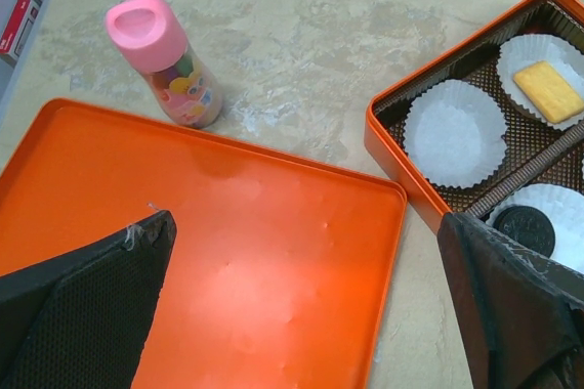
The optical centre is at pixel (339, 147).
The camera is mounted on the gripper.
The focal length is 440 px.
**Question:** in camera coordinates (x right, y down, z forward), what is the position of the pink-capped bottle? use cm.
**Answer:** (-12.1, -7.3, 27.2)

